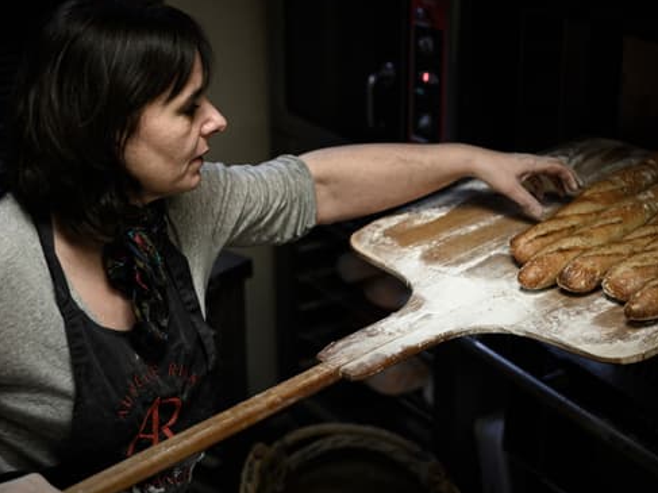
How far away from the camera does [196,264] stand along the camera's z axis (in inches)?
80.9

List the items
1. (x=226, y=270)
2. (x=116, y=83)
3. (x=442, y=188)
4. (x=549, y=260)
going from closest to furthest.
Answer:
(x=116, y=83)
(x=549, y=260)
(x=442, y=188)
(x=226, y=270)

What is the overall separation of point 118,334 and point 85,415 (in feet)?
0.48

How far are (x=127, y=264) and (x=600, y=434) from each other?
984 mm

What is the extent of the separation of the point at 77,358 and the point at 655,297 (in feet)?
3.26

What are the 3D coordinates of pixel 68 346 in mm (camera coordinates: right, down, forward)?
(-436, 167, 1764)

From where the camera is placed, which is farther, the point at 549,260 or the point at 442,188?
the point at 442,188

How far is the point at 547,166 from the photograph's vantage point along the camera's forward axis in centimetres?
224

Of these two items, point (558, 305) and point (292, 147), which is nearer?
point (558, 305)

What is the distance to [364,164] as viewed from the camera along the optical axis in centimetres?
220

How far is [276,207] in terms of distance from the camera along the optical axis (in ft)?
7.03

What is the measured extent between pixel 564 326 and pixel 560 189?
1.74 ft

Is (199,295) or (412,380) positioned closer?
(199,295)

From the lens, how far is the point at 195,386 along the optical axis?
1956mm

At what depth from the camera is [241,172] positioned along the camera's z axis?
2142 millimetres

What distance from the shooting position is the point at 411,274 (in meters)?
2.05

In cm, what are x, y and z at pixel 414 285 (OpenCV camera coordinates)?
(17, 8, 202)

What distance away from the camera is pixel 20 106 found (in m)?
1.75

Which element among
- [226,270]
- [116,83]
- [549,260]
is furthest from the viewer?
[226,270]

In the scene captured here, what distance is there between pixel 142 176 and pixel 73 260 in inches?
7.4

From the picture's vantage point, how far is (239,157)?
366cm

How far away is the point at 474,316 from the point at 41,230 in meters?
0.77

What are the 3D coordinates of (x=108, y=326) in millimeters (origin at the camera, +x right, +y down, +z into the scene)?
(-384, 139, 1836)
